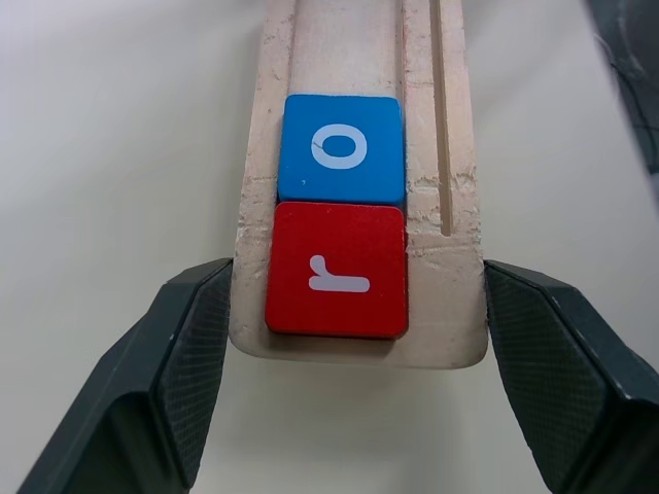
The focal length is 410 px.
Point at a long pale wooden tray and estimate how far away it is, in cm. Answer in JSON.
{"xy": [399, 48], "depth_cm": 11.8}
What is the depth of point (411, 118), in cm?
11.0
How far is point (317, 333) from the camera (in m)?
0.088
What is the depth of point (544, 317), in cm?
7.2
